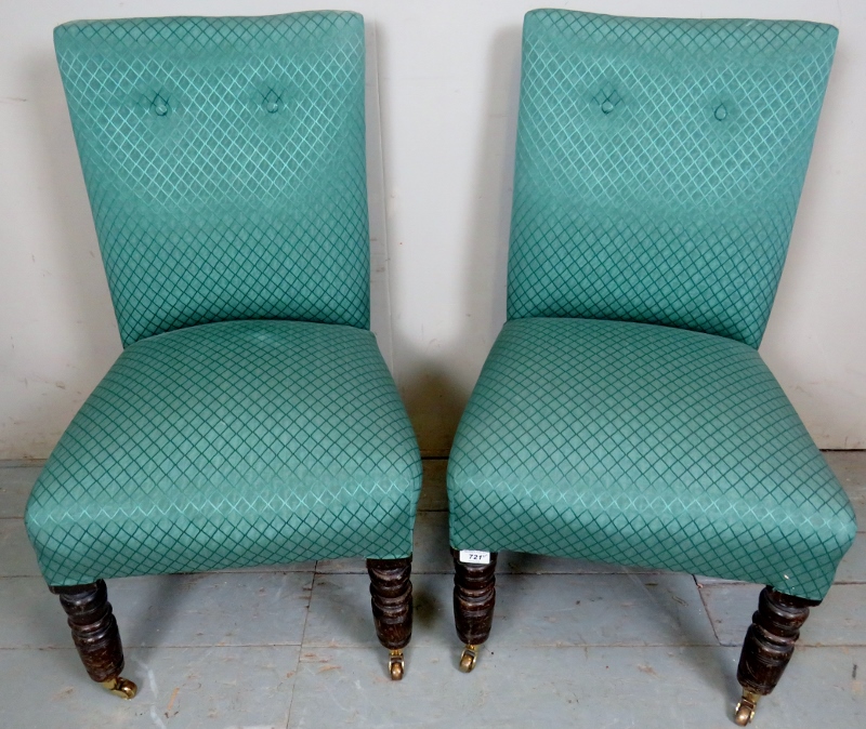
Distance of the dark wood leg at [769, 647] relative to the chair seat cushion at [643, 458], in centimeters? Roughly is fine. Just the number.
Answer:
31
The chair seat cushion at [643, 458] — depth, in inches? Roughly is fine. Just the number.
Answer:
58
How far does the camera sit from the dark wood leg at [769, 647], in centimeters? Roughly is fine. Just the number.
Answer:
153
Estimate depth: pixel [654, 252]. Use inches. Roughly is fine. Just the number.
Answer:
65
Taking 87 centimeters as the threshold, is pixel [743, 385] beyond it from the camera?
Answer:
Yes
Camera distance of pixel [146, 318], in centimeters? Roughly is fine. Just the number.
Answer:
169
